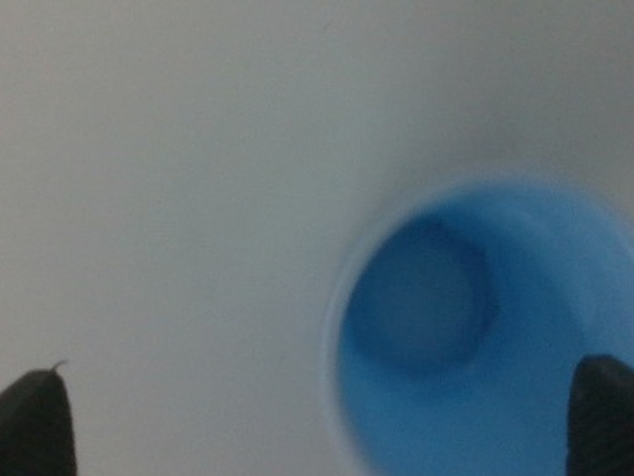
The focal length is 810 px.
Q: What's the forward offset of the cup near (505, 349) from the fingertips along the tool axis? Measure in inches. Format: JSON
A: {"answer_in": 4}
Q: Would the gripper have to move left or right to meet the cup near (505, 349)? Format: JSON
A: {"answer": "right"}
